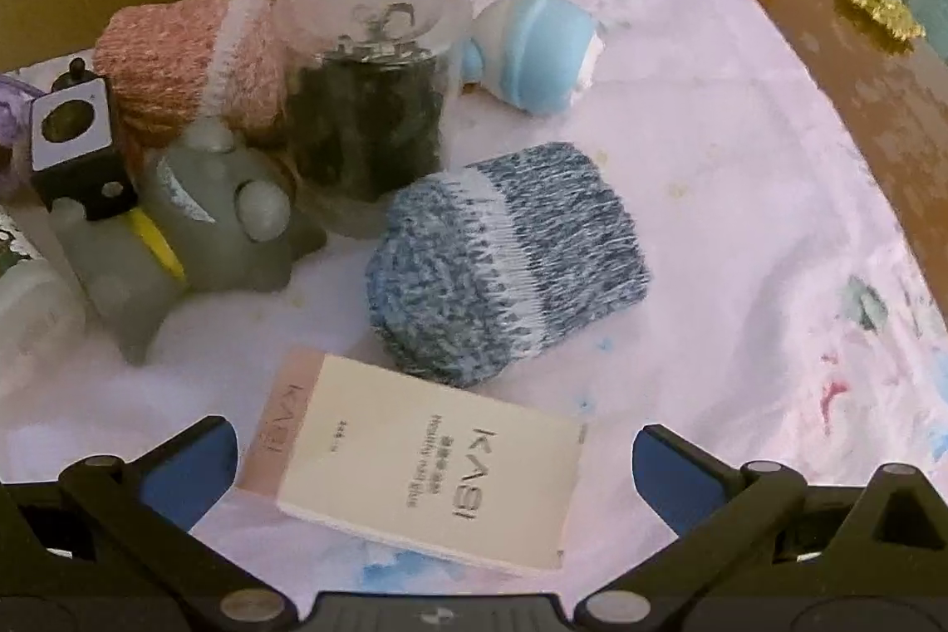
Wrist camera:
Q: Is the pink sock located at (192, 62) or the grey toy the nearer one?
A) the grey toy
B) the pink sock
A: A)
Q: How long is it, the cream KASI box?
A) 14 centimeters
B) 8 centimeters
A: B)
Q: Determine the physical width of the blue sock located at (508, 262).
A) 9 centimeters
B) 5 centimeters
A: B)
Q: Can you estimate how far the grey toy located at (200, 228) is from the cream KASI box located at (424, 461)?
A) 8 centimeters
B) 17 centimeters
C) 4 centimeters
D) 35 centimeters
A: A)
